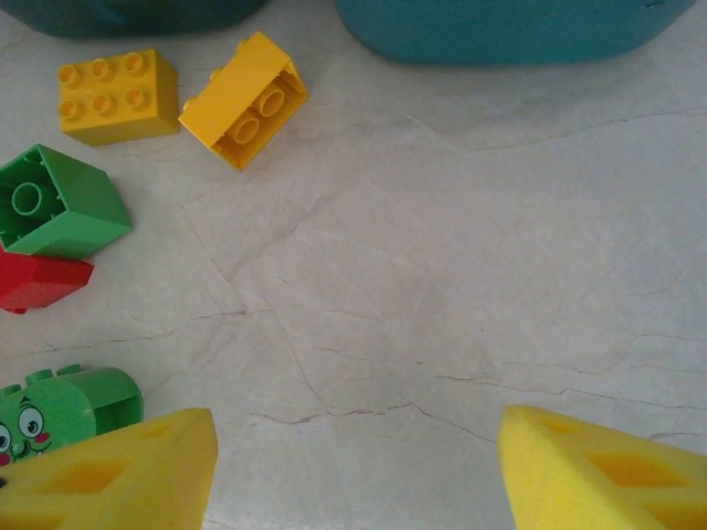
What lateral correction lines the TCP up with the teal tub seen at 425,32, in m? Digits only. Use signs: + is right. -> 0.025
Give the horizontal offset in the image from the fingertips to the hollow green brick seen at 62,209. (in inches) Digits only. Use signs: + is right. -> -4.7
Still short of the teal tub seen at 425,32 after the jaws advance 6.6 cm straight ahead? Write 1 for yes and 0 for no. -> 1
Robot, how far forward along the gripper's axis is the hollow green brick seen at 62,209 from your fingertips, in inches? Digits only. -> 4.0
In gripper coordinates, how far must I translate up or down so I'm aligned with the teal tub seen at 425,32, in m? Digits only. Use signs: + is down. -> -0.079
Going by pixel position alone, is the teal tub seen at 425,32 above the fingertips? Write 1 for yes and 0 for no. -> 1
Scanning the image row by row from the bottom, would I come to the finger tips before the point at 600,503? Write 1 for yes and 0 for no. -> 0
